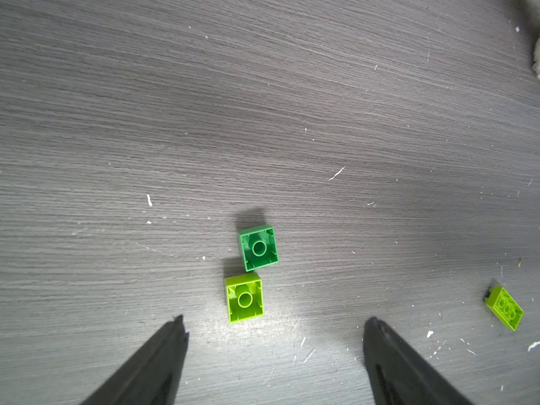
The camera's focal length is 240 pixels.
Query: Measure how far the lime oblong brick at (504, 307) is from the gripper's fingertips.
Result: 41.9 cm
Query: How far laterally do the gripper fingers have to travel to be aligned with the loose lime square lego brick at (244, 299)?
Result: left: 2.3 cm
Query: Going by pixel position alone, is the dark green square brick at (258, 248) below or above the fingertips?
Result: above
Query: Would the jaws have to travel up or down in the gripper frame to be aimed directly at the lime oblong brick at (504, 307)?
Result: down
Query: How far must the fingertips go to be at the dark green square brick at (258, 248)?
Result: 12.4 cm
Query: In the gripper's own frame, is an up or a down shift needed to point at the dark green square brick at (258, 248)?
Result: down
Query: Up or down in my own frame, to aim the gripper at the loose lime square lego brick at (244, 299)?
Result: down
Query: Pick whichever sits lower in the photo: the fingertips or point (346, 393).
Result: point (346, 393)
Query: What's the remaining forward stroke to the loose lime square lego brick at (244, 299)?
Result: 9.1 cm
